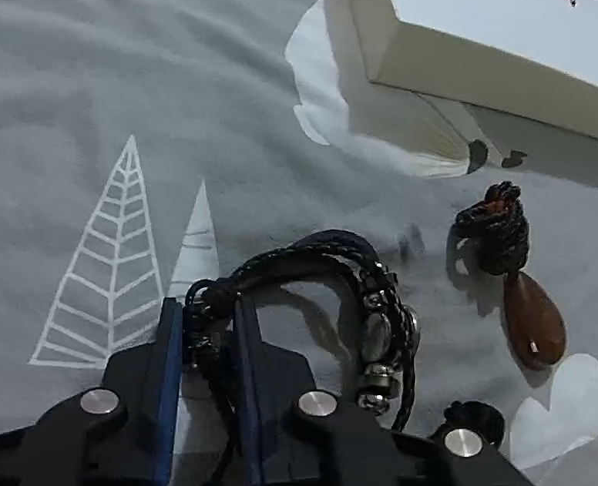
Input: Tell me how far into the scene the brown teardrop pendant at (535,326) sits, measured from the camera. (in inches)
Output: 5.9
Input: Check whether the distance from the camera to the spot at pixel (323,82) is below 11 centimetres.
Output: No
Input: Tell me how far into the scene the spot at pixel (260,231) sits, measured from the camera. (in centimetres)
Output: 14.6
